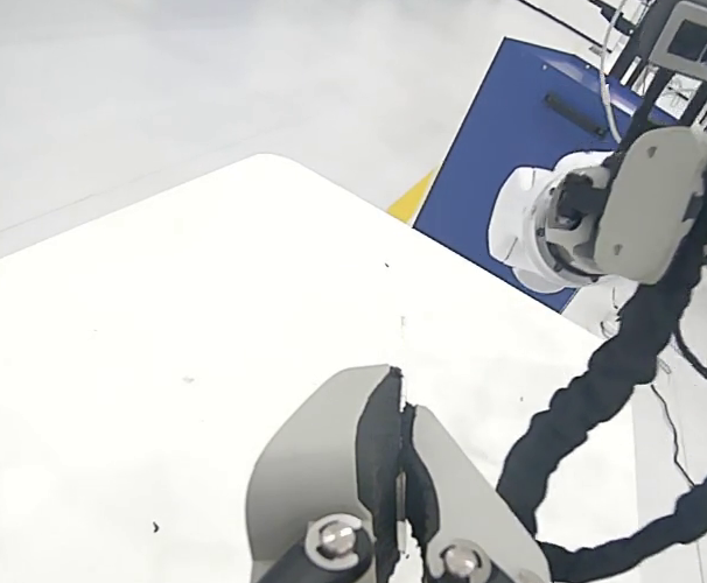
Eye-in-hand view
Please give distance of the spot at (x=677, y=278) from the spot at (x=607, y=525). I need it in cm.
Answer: 35 cm
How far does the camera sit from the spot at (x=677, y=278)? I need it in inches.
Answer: 8 in
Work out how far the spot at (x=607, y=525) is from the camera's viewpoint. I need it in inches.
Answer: 18 in
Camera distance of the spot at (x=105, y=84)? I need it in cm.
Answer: 237 cm
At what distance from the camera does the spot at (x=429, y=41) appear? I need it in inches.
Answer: 211 in
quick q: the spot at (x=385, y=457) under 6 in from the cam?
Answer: yep
